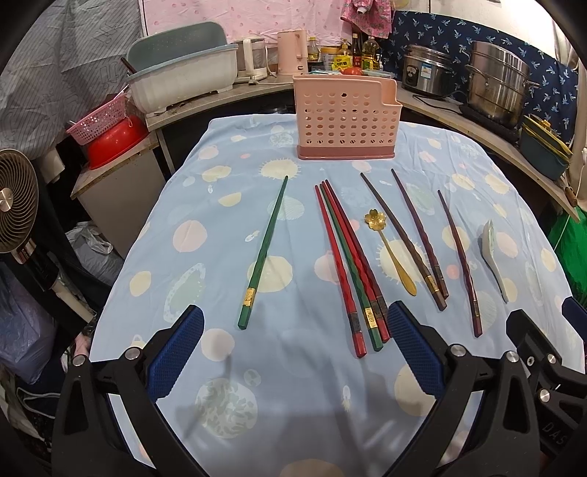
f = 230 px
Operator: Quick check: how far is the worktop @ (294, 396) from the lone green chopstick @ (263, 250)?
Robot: Approximately 15.0 centimetres.
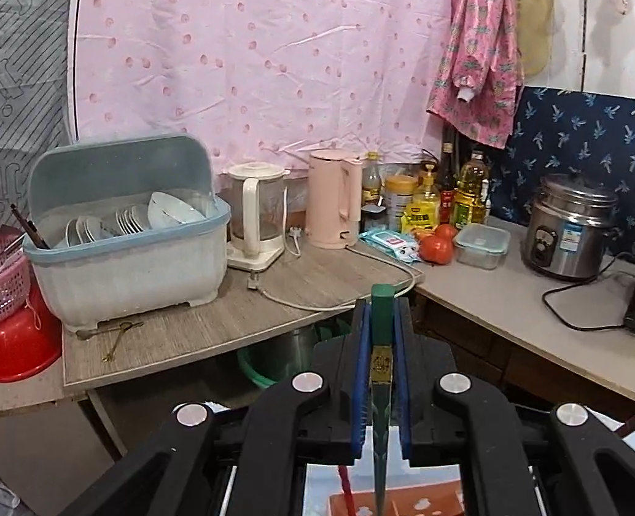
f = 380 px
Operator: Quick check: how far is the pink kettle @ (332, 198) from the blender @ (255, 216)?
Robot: Approximately 22.2 centimetres.
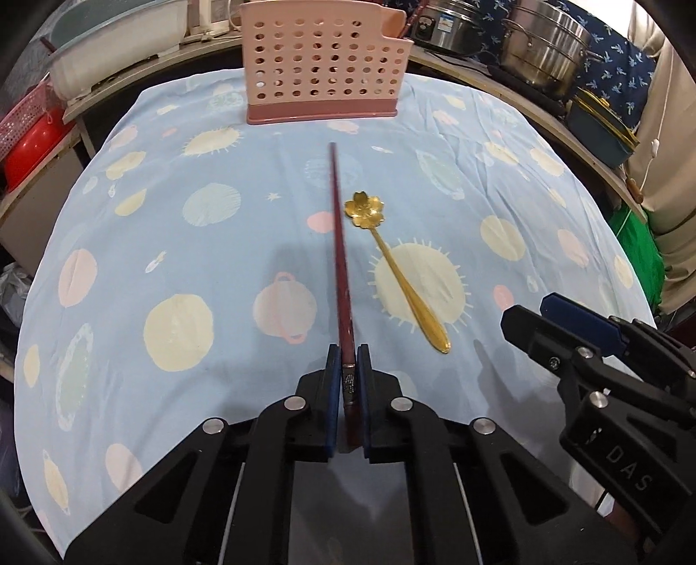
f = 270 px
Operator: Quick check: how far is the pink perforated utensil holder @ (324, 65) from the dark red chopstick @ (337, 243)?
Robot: Approximately 20.2 centimetres.
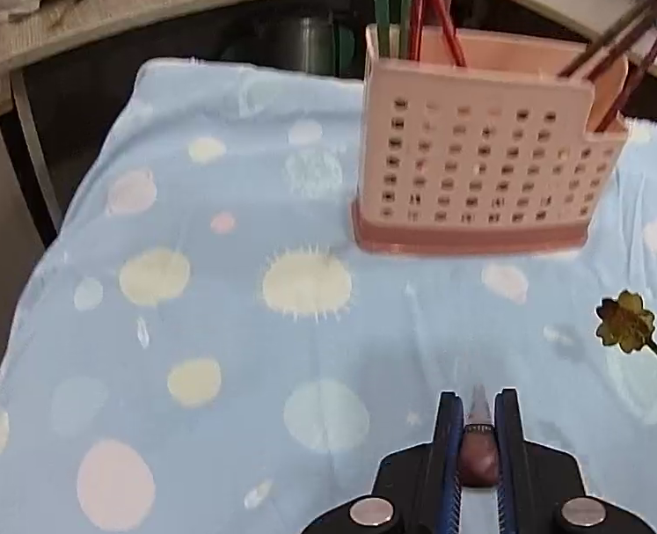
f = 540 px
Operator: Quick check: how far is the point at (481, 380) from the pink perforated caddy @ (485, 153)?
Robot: Approximately 14.3 centimetres.
